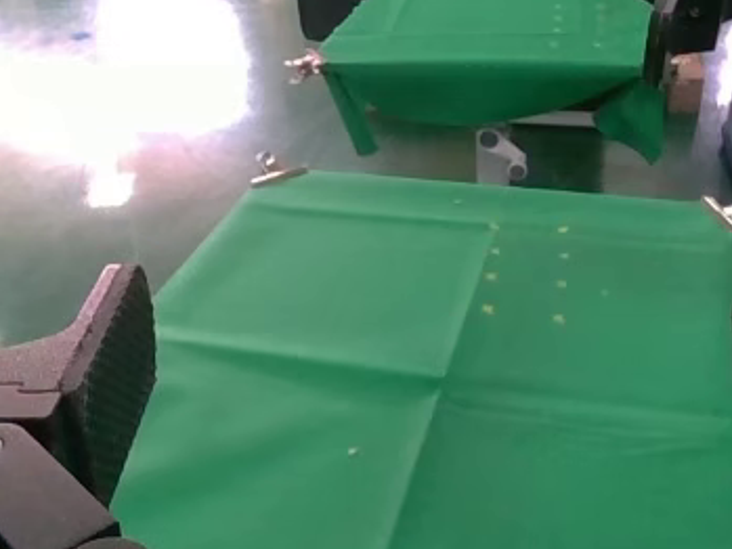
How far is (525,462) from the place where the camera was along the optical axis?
2.418 feet

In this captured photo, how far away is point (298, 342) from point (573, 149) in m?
1.543

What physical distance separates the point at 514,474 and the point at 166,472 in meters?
0.276

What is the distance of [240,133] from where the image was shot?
2.616 metres

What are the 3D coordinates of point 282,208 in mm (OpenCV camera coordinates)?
(-95, -76, 1040)

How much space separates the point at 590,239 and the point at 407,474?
38.0 cm

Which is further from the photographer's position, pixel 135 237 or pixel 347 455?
pixel 135 237

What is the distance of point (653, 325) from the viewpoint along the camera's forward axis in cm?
86.4

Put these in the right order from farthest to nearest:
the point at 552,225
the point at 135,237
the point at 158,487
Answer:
the point at 135,237 → the point at 552,225 → the point at 158,487

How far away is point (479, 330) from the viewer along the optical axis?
0.869 meters

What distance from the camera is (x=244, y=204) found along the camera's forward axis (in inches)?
41.42

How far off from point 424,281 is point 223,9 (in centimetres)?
279.4

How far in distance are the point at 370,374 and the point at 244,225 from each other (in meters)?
0.277

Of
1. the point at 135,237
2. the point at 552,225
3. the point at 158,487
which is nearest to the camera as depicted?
the point at 158,487

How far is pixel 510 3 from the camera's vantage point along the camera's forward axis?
1.569m

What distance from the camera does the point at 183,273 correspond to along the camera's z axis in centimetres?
94.2

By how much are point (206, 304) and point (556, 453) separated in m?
0.367

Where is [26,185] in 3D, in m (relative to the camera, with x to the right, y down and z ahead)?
(-0.890, -0.235, 2.400)

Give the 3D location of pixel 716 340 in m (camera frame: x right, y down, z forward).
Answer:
(0.325, 0.061, 0.841)

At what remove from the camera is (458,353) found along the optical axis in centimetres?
84.1

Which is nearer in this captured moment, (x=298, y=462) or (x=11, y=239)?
(x=298, y=462)

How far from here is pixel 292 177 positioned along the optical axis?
109.7 centimetres
